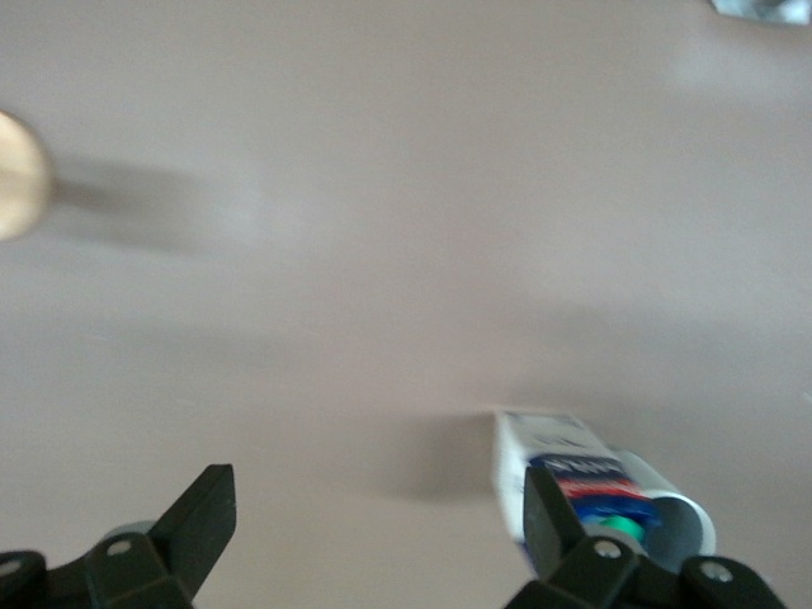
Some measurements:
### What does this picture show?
A robot gripper's two black fingers are over a plain greyish surface, with a white, blue and red box and a white tube-like object near the right finger.

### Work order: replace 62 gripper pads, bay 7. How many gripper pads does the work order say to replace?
62 gripper pads

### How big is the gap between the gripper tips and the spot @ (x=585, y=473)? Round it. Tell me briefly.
Close to 23 cm.

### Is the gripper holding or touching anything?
It doesn't appear to be holding anything.

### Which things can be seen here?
Two black gripper fingers, a white box with blue and red markings, a white hollow round object, a pale tan rounded object at the left edge and a shiny object at the top right corner.

